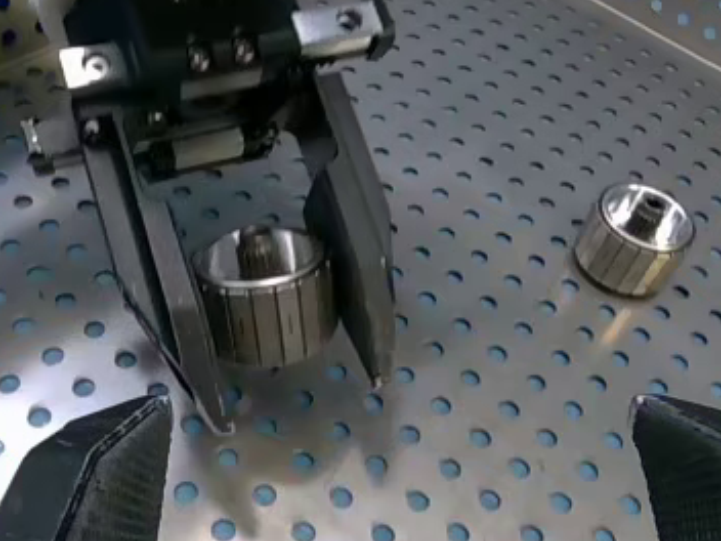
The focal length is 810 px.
[INFO] the roller @ x=265, y=296/the surface at x=529, y=218 farther from lens: The surface at x=529, y=218
[INFO] viewer distance to the surface at x=468, y=167: 0.317 m
[INFO] the surface at x=654, y=378 depth value: 0.263 m
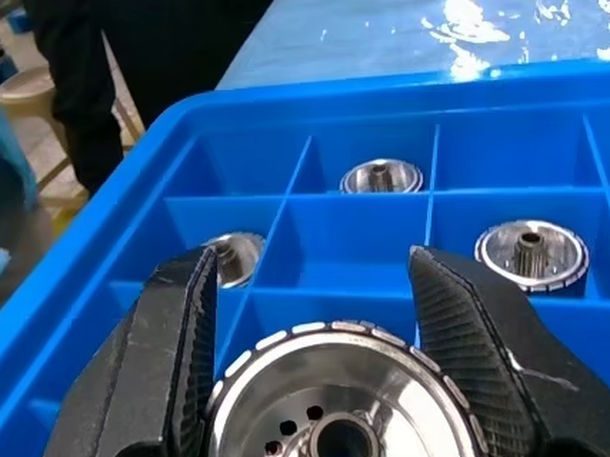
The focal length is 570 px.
[INFO] the surface at x=362, y=262/the surface at x=477, y=446 farther from lens: The surface at x=362, y=262
[INFO] viewer distance to the surface at x=303, y=412: 0.079 m
[INFO] the surface at x=136, y=340 depth value: 0.071 m
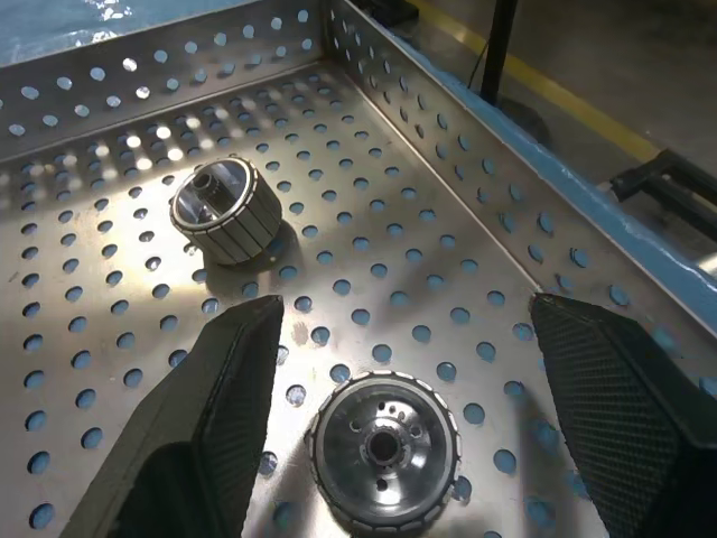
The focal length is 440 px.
[INFO] the steel tray @ x=471, y=213/the surface at x=142, y=442 farther from lens: The steel tray @ x=471, y=213
[INFO] viewer distance to the surface at x=206, y=369: 0.071 m
[INFO] the surface at x=425, y=470 depth value: 0.106 m
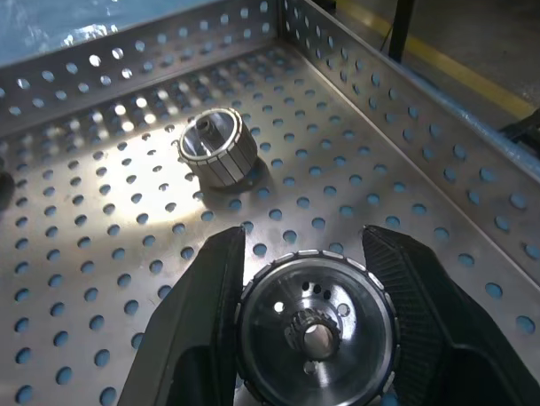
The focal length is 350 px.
[INFO] the steel tray @ x=443, y=127/the roller @ x=318, y=330 farther from lens: The steel tray
[INFO] viewer distance to the surface at x=58, y=63: 0.211 m
[INFO] the surface at x=243, y=43 depth value: 0.243 m
